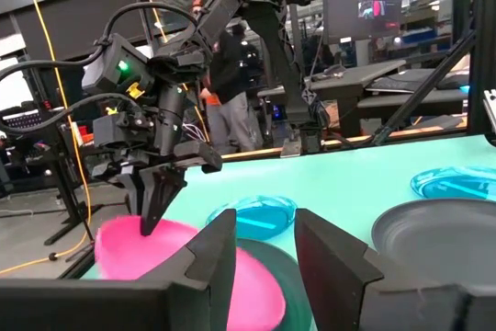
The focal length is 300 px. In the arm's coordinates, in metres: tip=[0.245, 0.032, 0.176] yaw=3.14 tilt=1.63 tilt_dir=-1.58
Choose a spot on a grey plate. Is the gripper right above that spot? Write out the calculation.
Grey plate: pixel (457, 238)
Spot straight below the gripper: below the picture
Gap right in the picture ≈ 0.232 m
Gap up in the picture ≈ 0.221 m
Picture right, in the arm's axes = (cos(yaw), sin(yaw)) = (cos(3.14), sin(3.14)) = (-1.000, 0.002)
Picture up, in the arm's axes = (-sin(yaw), cos(yaw)) = (-0.002, -1.000)
Move = gap right × picture right + gap up × picture up = 0.232 × (-1.000, 0.002) + 0.221 × (-0.002, -1.000) = (-0.232, -0.221) m
New position = tip + move = (0.245, 0.032) + (-0.232, -0.221) = (0.013, -0.189) m
Distance to move = √((-0.232)² + (-0.221)²) = 0.320 m
Lined up (within 0.02 m)? 0.320 ≥ 0.02, so no
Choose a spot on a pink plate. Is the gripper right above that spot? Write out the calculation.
Pink plate: pixel (130, 253)
Spot straight below the gripper: below the picture
Gap right in the picture ≈ -0.135 m
Gap up in the picture ≈ 0.161 m
Picture right, in the arm's axes = (cos(yaw), sin(yaw)) = (cos(3.14), sin(3.14)) = (-1.000, 0.002)
Picture up, in the arm's axes = (-sin(yaw), cos(yaw)) = (-0.002, -1.000)
Move = gap right × picture right + gap up × picture up = -0.135 × (-1.000, 0.002) + 0.161 × (-0.002, -1.000) = (0.135, -0.161) m
New position = tip + move = (0.245, 0.032) + (0.135, -0.161) = (0.380, -0.129) m
Distance to move = √(0.135² + (-0.161)²) = 0.210 m
Lined up (within 0.02 m)? 0.210 ≥ 0.02, so no
